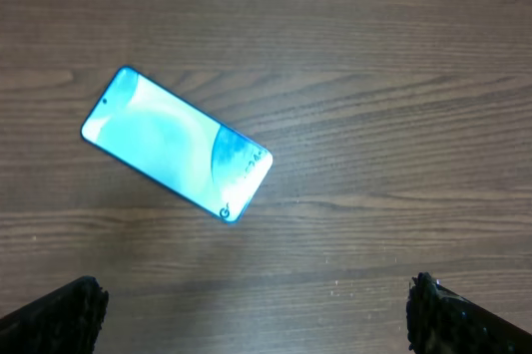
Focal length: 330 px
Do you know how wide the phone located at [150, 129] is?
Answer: 7.2 centimeters
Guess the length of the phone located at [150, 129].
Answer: 15.7 centimeters
